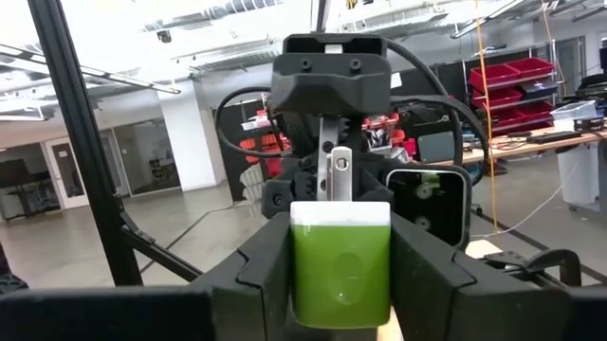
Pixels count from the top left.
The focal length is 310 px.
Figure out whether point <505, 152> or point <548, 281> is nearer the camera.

Weighing point <548, 281> against point <505, 152> for camera distance, the nearer is point <548, 281>.

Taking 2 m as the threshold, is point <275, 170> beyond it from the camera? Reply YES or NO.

YES.

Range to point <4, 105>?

Point <4, 105> appears at a camera distance of 4.76 m.

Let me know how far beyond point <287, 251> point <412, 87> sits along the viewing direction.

The depth of point <412, 87> exceeds that of point <287, 251> by 4.70 m.

